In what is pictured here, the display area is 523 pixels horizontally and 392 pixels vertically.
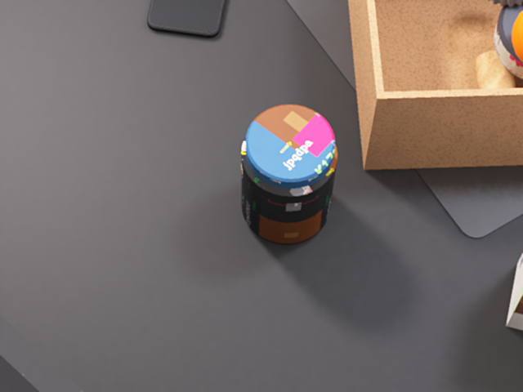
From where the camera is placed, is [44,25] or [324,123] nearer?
[324,123]

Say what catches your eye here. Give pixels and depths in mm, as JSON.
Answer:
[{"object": "jar", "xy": [288, 174], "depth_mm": 975}]

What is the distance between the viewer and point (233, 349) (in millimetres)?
1031

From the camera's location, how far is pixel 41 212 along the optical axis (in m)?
1.086

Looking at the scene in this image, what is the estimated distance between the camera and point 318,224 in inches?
41.63

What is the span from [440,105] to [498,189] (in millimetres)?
127

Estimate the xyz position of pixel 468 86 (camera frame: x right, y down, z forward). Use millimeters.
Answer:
(191, -101, 1148)

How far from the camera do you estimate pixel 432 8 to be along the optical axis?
118.8 centimetres

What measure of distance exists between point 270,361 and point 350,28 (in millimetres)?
341

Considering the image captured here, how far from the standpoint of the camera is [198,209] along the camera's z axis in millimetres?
1090

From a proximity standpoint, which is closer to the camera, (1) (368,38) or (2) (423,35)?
(1) (368,38)

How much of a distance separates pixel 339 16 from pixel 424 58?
9.2 cm

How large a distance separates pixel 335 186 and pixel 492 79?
0.562 ft

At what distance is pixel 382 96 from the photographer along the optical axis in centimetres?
100.3

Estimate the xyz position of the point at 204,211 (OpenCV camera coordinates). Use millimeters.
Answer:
(-50, 13, 1090)

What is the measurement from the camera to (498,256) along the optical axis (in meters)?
1.074

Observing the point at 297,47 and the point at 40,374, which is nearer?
the point at 40,374

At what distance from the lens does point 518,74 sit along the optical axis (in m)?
1.107
